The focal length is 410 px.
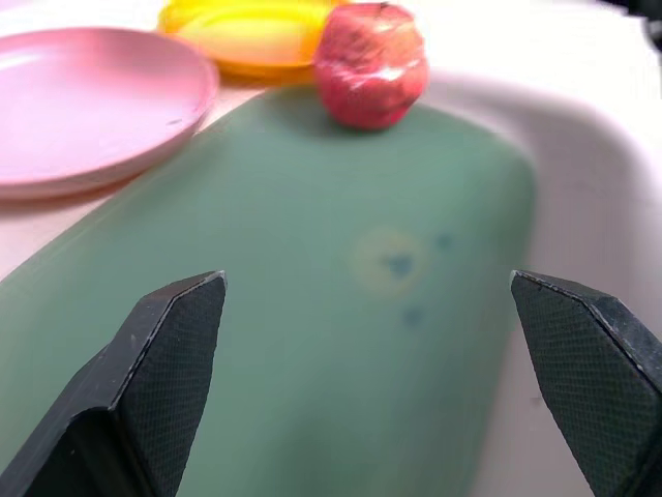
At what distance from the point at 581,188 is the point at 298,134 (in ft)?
0.607

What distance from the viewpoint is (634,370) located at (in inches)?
2.42

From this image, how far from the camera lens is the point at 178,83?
303 millimetres

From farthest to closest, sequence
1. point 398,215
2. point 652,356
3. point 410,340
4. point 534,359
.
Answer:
point 398,215 → point 410,340 → point 534,359 → point 652,356

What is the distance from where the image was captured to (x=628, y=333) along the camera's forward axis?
67 millimetres

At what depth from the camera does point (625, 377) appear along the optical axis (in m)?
0.063

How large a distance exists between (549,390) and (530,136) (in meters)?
0.254

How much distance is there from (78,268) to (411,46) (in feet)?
0.708

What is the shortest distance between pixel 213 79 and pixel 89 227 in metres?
0.139

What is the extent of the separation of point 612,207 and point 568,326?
0.210 metres

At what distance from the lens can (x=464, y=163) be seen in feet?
0.865

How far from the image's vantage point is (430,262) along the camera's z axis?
202 mm

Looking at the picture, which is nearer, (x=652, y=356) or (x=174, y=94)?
(x=652, y=356)

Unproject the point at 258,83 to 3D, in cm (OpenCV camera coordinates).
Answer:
(-5.8, -13.2, 32.1)

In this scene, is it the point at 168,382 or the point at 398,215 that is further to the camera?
the point at 398,215

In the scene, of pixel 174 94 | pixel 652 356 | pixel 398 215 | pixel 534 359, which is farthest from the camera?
pixel 174 94

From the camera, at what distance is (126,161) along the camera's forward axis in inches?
8.70

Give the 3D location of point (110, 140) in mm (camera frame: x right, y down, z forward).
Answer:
(-139, -69, 255)

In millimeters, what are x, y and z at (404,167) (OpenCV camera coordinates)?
(46, -52, 256)

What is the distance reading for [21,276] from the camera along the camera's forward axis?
0.184 meters

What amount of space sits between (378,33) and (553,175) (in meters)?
0.143

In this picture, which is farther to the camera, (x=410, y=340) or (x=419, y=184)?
(x=419, y=184)

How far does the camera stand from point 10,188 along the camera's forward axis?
206 mm
